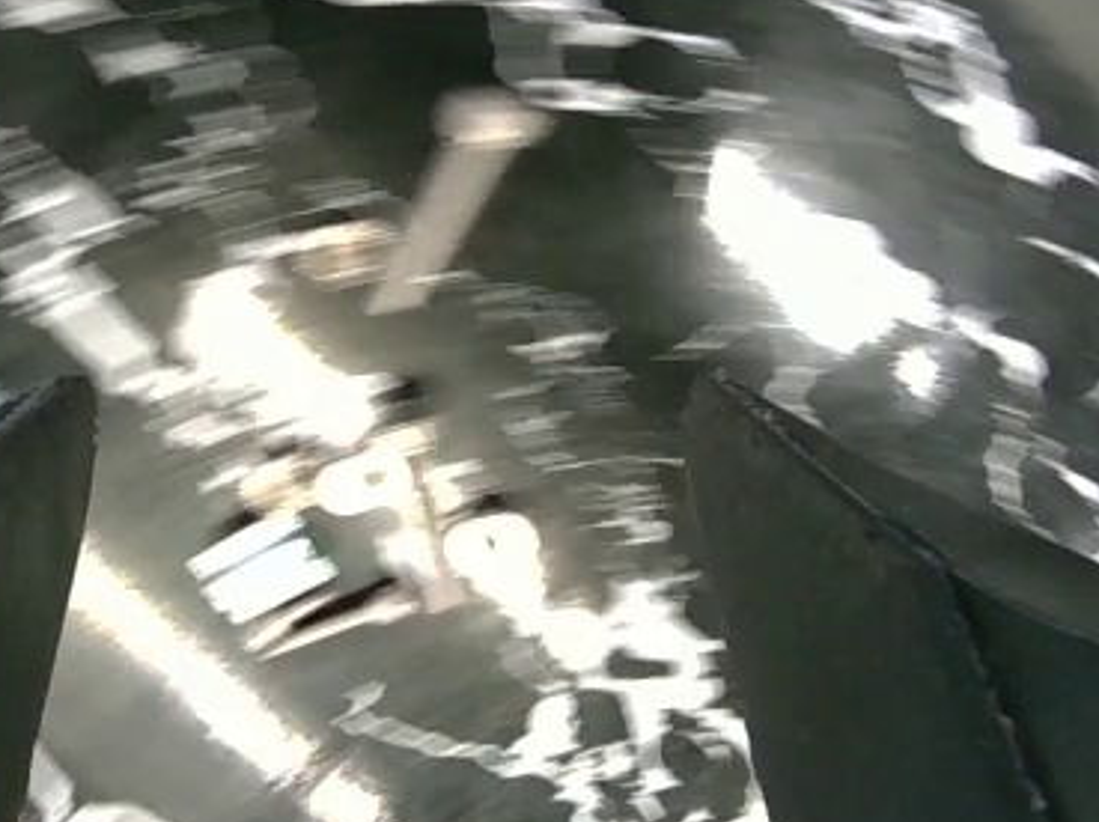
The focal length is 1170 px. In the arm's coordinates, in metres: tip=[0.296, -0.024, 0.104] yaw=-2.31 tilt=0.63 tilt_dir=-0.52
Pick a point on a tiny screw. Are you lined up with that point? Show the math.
Tiny screw: pixel (445, 195)
Going straight down, the gripper lands at: (460, 239)
Offset right in the picture: about -0.003 m
Offset up in the picture: about 0.008 m
Picture right, in the arm's axes = (cos(yaw), sin(yaw)) = (cos(-2.31), sin(-2.31)) = (-0.674, -0.739)
Picture up, in the arm's axes = (-sin(yaw), cos(yaw)) = (0.739, -0.674)
Move = offset right * picture right + offset up * picture up = -0.003 * (-0.674, -0.739) + 0.008 * (0.739, -0.674) = (0.008, -0.003) m
New position = tip + move = (0.296, -0.024) + (0.008, -0.003) = (0.304, -0.027) m
Length of the move = sqrt(0.008^2 + (-0.003)^2) = 0.009 m
Lined up (within 0.02 m)? 0.009 < 0.02, so yes
